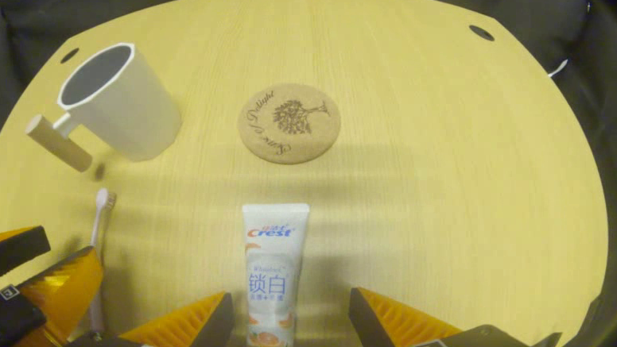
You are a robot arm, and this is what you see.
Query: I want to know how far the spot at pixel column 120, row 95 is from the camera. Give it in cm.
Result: 13.6
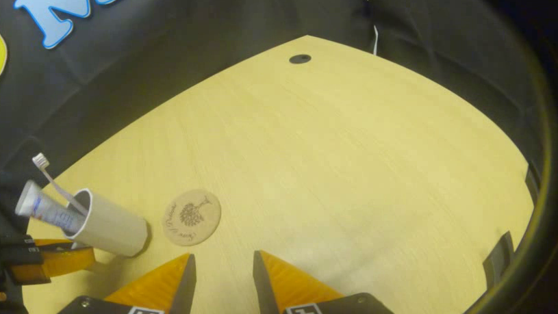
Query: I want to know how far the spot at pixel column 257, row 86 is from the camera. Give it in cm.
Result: 47.9
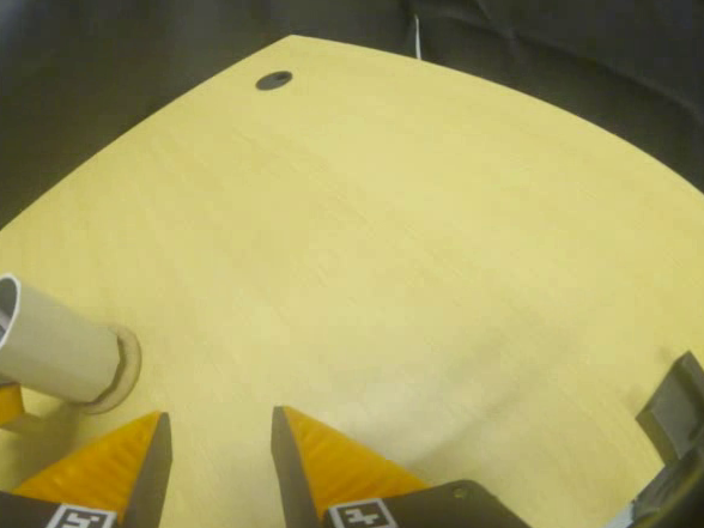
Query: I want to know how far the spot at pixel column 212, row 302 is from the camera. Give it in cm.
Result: 29.2
